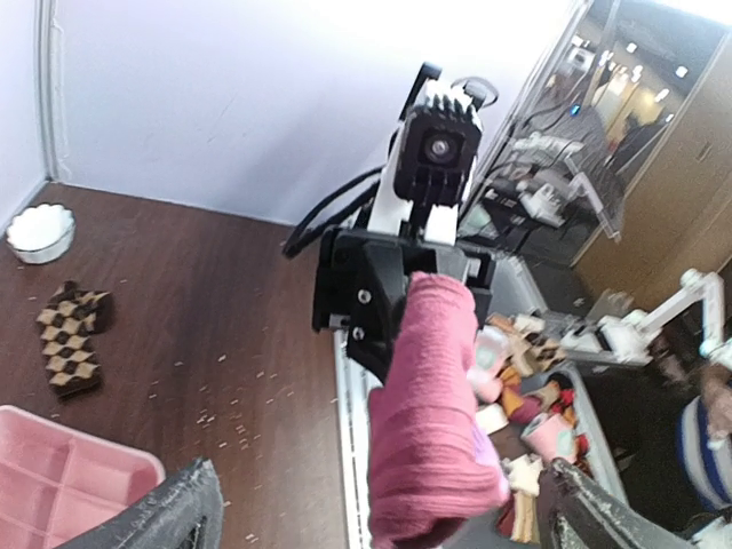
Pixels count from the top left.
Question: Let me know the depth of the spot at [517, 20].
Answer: 60.2 cm

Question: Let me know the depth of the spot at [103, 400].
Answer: 42.6 cm

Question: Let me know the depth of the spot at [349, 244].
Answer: 19.7 cm

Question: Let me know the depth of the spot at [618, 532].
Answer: 5.6 cm

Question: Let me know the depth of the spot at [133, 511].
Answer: 6.2 cm

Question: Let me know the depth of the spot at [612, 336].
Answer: 92.7 cm

